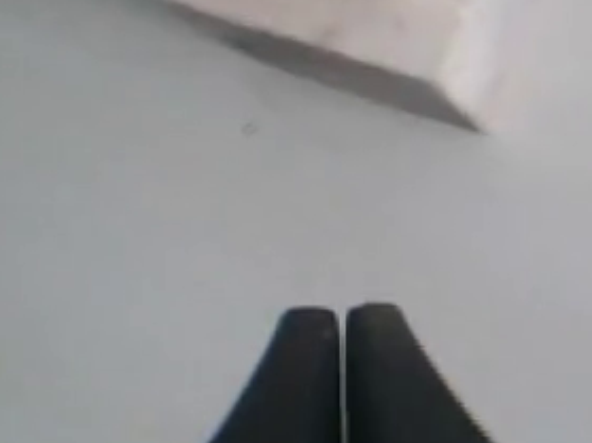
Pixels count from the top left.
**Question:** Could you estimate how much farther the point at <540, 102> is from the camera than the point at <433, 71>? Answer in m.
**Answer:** 0.069 m

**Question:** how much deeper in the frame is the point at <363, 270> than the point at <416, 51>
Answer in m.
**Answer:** 0.082 m

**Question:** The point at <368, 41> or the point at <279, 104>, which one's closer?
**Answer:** the point at <368, 41>

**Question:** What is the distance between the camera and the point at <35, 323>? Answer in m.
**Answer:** 0.352 m

